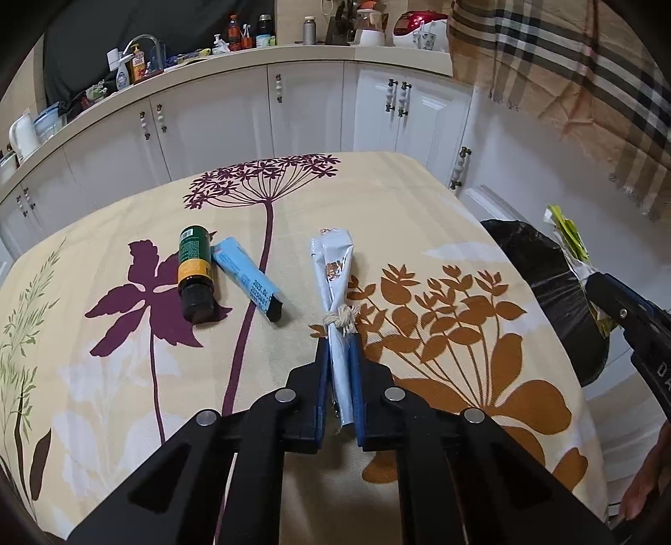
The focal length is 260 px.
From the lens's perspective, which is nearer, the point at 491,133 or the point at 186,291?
the point at 186,291

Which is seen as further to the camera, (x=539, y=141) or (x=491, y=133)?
(x=491, y=133)

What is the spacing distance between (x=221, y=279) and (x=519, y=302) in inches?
8.03

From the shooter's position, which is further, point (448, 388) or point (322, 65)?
point (322, 65)

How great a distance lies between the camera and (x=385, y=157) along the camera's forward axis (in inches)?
10.96

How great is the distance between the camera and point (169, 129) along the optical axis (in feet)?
2.165

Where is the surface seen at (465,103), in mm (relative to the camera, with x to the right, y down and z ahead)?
(294, -415, 440)

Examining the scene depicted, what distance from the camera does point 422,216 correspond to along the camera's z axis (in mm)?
202

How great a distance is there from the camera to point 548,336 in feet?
0.427

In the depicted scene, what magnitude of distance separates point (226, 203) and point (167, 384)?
16.5cm

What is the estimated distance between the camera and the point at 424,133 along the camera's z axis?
612 mm

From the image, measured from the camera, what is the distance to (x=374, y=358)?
4.97 inches

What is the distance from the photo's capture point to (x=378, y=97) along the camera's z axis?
0.725m

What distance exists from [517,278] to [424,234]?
0.267ft

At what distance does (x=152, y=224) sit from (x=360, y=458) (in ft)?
0.840

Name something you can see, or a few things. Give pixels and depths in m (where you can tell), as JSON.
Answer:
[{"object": "cluttered counter", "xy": [251, 55]}, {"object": "small dark bottle", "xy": [193, 268], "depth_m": 0.136}, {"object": "flowered tablecloth", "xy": [440, 318], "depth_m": 0.141}, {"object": "pale blue-white wrapper", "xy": [333, 268], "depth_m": 0.135}, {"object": "light blue box", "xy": [248, 278], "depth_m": 0.138}]

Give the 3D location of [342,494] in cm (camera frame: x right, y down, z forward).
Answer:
(0.2, 9.2, 8.3)

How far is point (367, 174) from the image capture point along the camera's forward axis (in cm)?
24.7
